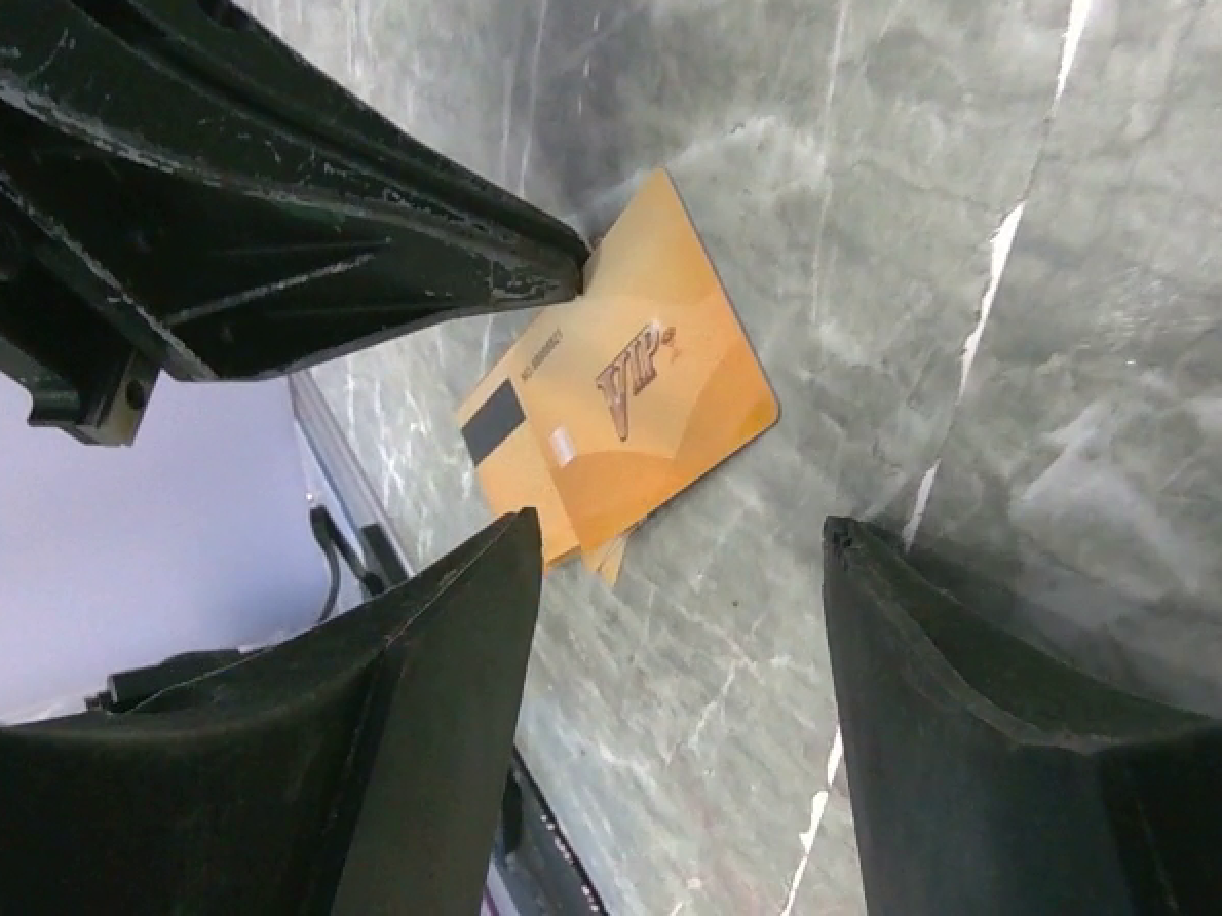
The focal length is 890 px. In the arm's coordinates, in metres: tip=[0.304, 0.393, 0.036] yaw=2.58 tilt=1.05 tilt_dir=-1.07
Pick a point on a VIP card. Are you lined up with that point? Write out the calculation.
VIP card: at (637, 385)
Spot straight below the gripper: (794, 491)
Gap right in the image ≈ -0.048 m
Gap up in the image ≈ 0.005 m
Image right, in the arm's axes = (cos(yaw), sin(yaw)) = (cos(2.58), sin(2.58)) = (-0.846, 0.533)
Image up, in the arm's axes = (-sin(yaw), cos(yaw)) = (-0.533, -0.846)
Move = gap right × image right + gap up × image up = -0.048 × (-0.846, 0.533) + 0.005 × (-0.533, -0.846) = (0.038, -0.030) m
New position = tip + move = (0.304, 0.393) + (0.038, -0.030) = (0.342, 0.363) m
Distance to move = √(0.038² + (-0.030)²) = 0.048 m
Lined up (within 0.02 m)? 0.048 ≥ 0.02, so no
